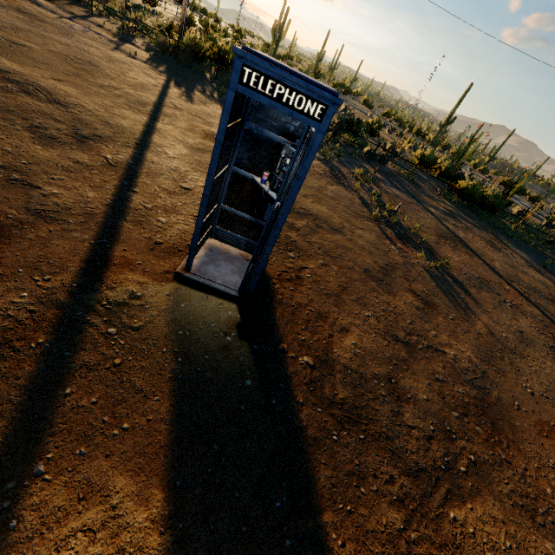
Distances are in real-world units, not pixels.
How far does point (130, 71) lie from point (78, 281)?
36.2 ft

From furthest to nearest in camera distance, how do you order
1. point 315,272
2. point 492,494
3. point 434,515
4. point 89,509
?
1. point 315,272
2. point 492,494
3. point 434,515
4. point 89,509

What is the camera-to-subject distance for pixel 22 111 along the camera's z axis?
5.46 metres

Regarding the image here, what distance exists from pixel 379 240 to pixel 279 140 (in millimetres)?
5212

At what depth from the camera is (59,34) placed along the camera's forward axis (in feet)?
33.5

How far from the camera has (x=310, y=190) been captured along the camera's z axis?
8781mm

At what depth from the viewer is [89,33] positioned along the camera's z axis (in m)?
12.1

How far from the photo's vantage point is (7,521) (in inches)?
69.8

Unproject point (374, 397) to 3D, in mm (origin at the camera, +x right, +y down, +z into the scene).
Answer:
(1264, 1570, 3627)

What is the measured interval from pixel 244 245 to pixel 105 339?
95.2 inches

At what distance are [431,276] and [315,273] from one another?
13.0ft

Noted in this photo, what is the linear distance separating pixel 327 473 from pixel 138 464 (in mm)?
1747

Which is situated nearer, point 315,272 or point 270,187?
point 270,187

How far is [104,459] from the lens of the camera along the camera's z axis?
219cm

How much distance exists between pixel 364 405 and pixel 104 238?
164 inches

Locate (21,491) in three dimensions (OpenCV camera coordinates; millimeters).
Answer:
(-1748, 1458, 1893)

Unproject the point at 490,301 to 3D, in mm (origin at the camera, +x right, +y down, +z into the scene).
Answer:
(5883, 659, 7668)

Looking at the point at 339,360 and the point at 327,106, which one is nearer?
the point at 327,106

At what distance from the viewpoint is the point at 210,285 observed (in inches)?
150

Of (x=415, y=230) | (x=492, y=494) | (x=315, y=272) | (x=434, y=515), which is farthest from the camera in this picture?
(x=415, y=230)

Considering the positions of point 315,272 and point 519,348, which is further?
point 519,348

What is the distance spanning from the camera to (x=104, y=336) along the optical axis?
2.89 meters

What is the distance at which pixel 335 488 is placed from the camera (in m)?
2.68
